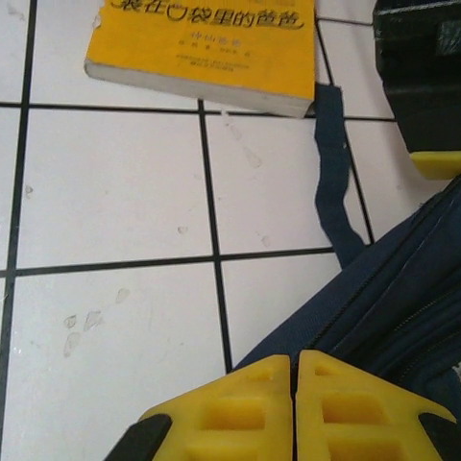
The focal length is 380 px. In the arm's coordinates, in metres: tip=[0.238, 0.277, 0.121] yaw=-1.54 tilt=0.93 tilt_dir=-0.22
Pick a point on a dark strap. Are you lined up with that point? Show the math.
Dark strap: at (332, 162)
Spot straight below the gripper: (223, 391)
Offset right in the image ≈ 0.066 m
Offset up in the image ≈ 0.144 m
Image right, in the arm's axes = (cos(yaw), sin(yaw)) = (cos(-1.54), sin(-1.54)) = (0.031, -1.000)
Image up, in the arm's axes = (-sin(yaw), cos(yaw)) = (1.000, 0.031)
Move = offset right · image right + offset up · image up = 0.066 · (0.031, -1.000) + 0.144 · (1.000, 0.031) = (0.146, -0.062) m
Target = tip + move = (0.238, 0.277) + (0.146, -0.062) = (0.384, 0.215) m
Distance to move = √(0.146² + (-0.062)²) = 0.159 m
Lined up (within 0.02 m)? 0.159 ≥ 0.02, so no
